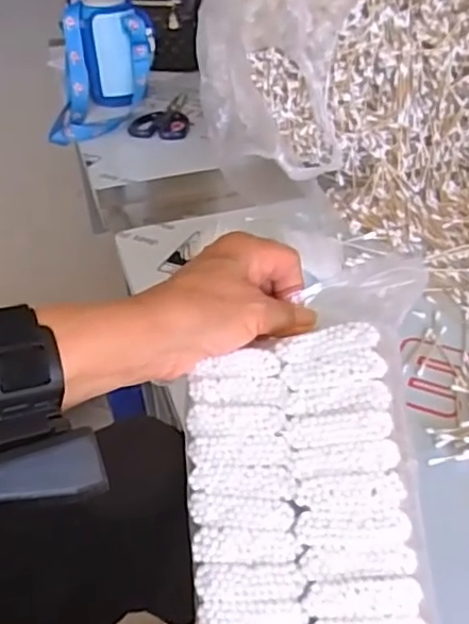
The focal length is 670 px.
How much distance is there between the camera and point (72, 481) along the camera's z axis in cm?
31.8

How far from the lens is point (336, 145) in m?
0.830

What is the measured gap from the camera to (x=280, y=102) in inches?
33.48

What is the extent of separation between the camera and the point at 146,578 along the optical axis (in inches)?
20.28

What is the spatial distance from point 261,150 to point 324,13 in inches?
7.49

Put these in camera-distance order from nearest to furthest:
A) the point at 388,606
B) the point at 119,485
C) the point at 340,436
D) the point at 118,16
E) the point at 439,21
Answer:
the point at 388,606, the point at 340,436, the point at 119,485, the point at 439,21, the point at 118,16

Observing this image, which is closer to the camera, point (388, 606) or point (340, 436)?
point (388, 606)

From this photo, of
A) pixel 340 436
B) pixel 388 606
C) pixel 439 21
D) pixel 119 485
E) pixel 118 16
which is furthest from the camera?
pixel 118 16

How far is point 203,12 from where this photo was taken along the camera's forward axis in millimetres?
855

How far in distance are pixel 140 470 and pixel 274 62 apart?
548mm

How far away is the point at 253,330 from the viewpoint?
362 millimetres

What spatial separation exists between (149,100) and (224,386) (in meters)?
0.859

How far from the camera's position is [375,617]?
0.310 metres

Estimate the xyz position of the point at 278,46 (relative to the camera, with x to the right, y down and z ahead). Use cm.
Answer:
(5.5, -32.7, 82.2)

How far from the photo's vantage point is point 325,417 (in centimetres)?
34.9

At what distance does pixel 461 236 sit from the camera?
2.477 feet

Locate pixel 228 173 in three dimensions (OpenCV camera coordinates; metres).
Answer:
(-0.008, -0.192, 0.931)

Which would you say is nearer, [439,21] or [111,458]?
[111,458]

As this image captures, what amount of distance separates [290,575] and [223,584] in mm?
34

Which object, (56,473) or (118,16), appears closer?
(56,473)

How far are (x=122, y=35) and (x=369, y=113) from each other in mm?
462

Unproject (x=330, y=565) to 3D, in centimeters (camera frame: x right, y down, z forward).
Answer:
(4.7, 12.4, 32.4)

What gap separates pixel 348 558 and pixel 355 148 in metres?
0.610
